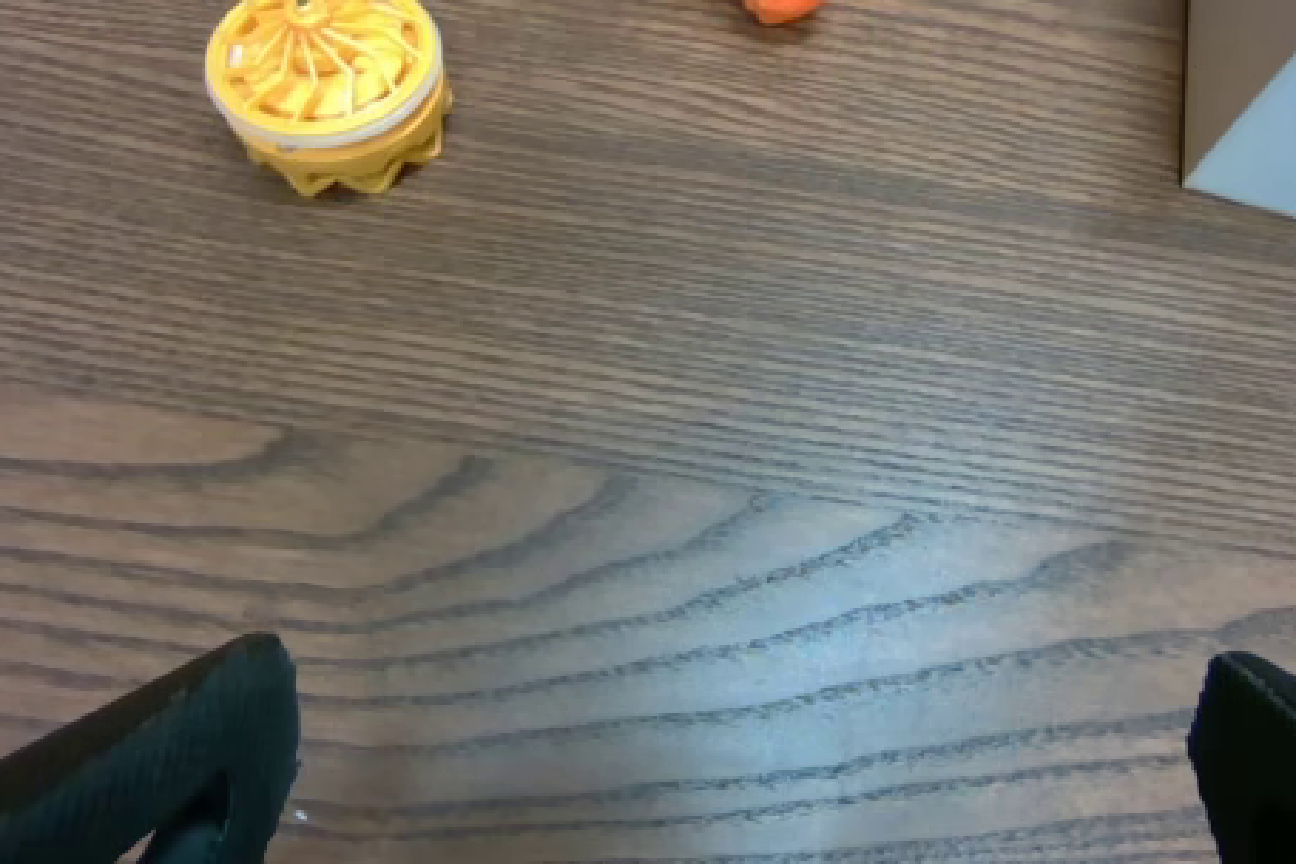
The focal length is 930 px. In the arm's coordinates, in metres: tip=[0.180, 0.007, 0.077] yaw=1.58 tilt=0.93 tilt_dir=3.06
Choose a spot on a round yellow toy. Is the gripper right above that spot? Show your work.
Round yellow toy: pixel (328, 83)
Going straight down, the gripper lands at: (687, 743)
Error right in the image ≈ -0.087 m
Error up in the image ≈ 0.130 m
Image right, in the arm's axes = (cos(yaw), sin(yaw)) = (cos(1.58), sin(1.58)) = (-0.009, 1.000)
Image up, in the arm's axes = (-sin(yaw), cos(yaw)) = (-1.000, -0.009)
Move = error right × image right + error up × image up = -0.087 × (-0.009, 1.000) + 0.130 × (-1.000, -0.009) = (-0.129, -0.088) m
Target = tip + move = (0.180, 0.007) + (-0.129, -0.088) = (0.051, -0.081) m
Length of the move = √((-0.129)² + (-0.088)²) = 0.156 m
Lined up (within 0.02 m)? 0.156 ≥ 0.02, so no
